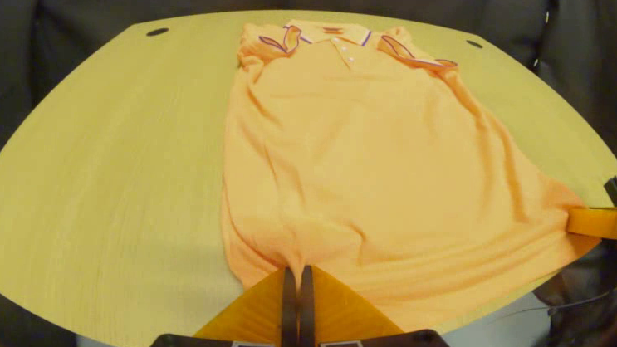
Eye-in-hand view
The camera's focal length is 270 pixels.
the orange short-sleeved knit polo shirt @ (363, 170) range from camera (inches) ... 9.2
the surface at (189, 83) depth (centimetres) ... 32.0
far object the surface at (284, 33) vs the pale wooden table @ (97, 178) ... surface at (284, 33)
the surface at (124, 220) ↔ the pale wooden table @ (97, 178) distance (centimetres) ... 7.0
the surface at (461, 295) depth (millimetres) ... 155
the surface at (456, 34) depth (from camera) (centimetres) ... 64.1
